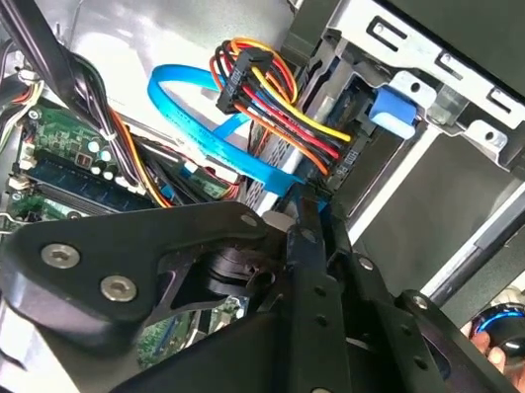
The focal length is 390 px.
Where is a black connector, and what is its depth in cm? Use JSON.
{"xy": [250, 58], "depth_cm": 13.8}
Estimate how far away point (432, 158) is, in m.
0.24
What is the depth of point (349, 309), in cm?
11.2
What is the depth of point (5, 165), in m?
0.30
